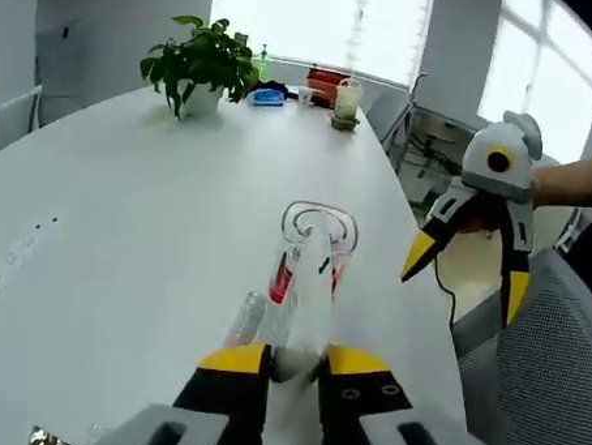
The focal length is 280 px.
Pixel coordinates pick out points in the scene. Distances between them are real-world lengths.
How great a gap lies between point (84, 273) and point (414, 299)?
1.390 feet

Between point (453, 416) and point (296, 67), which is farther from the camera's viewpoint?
point (296, 67)

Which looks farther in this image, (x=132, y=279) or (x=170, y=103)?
(x=170, y=103)

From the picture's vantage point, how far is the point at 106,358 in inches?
7.57

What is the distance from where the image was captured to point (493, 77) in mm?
1764

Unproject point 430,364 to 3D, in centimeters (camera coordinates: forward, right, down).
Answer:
(25.3, 15.4, 15.9)

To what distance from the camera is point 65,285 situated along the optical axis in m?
0.237

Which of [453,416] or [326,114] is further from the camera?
[326,114]

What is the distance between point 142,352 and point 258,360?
0.620 feet

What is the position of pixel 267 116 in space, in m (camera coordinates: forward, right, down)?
(0.907, -0.095, -0.368)

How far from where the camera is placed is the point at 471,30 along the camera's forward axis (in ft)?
5.130

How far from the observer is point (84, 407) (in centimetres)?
14.4

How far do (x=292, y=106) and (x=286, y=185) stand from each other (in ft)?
2.380

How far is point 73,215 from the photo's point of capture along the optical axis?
332mm

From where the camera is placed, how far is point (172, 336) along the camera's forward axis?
235 millimetres

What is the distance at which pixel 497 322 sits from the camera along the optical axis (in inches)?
9.91

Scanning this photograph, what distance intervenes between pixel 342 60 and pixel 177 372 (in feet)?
7.712

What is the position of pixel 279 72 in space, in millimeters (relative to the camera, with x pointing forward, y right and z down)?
(2049, -125, -1247)

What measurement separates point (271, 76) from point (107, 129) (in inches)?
69.20

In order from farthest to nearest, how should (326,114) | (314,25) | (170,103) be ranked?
(314,25), (326,114), (170,103)

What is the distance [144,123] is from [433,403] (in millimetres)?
917

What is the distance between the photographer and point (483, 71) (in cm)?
174.5

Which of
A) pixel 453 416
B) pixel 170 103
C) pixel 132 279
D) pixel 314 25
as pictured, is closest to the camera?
pixel 453 416
